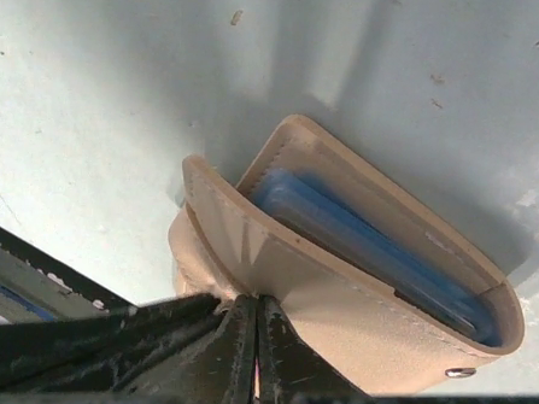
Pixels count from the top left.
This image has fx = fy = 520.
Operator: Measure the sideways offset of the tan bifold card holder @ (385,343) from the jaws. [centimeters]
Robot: 3.1 right
